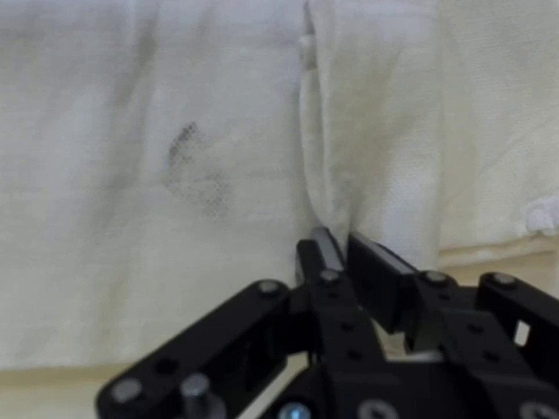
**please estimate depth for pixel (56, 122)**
Close to 0.161 meters.

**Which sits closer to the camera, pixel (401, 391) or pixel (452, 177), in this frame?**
Pixel (401, 391) is closer.

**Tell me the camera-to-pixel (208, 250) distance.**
0.171 meters or so.

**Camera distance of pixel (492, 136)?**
Around 0.186 meters.

